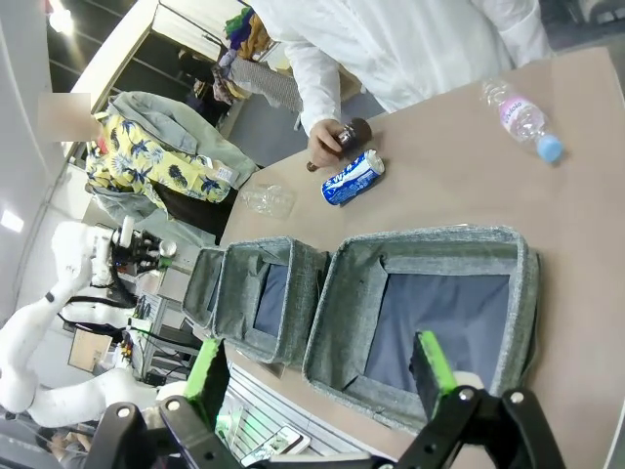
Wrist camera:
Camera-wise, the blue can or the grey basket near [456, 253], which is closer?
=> the grey basket
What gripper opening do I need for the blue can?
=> 53 millimetres
